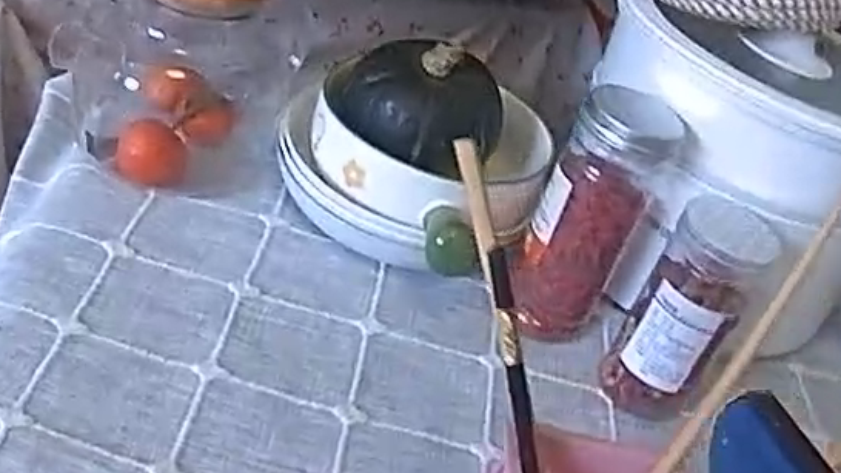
Prompt: A point one quarter of the way from the white rice cooker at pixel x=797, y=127 toward the dark squash lies on which side of the white rice cooker, left or right?
Response: Left.

Prompt: If the dark squash is towed to the right on screen, is it being pulled toward the white rice cooker?
Response: Yes.

